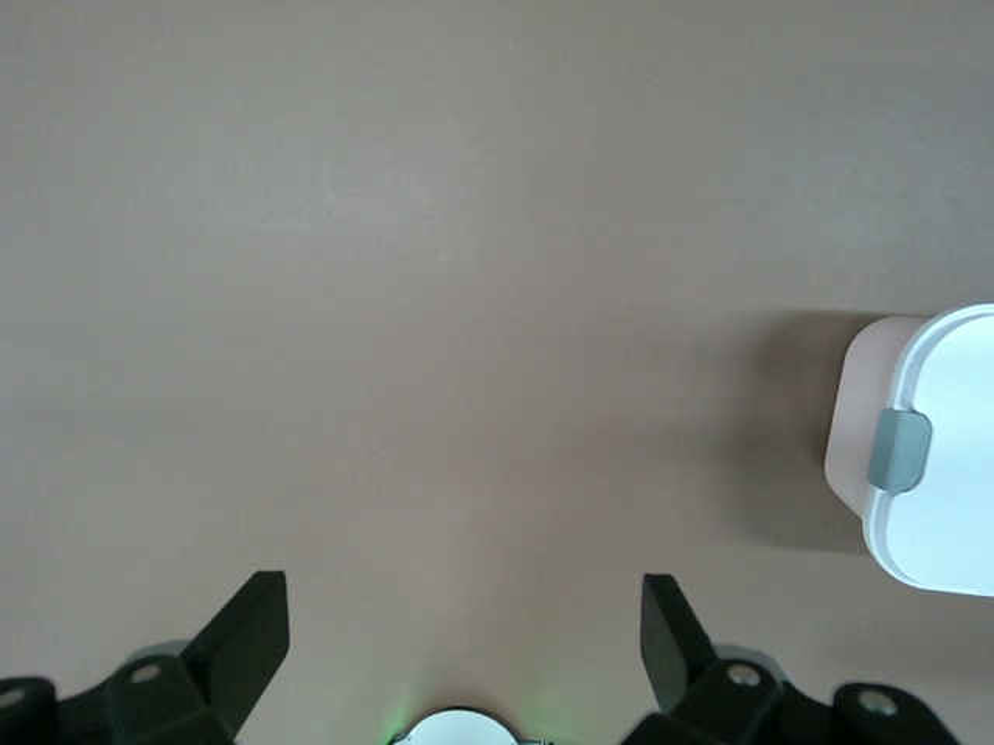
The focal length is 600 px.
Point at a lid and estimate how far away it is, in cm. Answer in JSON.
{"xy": [929, 511], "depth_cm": 47.9}
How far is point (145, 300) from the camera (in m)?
0.629
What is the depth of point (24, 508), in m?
0.685
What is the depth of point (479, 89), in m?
0.572
